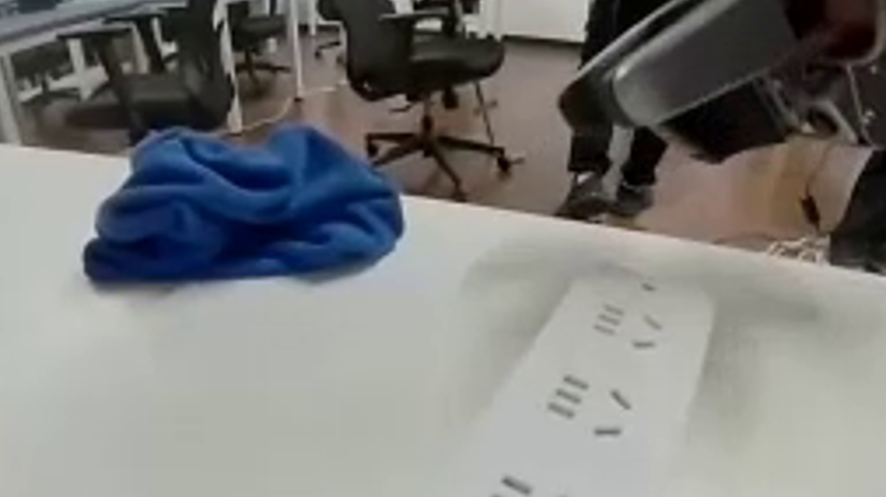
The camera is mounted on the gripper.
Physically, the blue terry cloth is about 6 inches in length.
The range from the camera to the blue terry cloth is 10 inches.
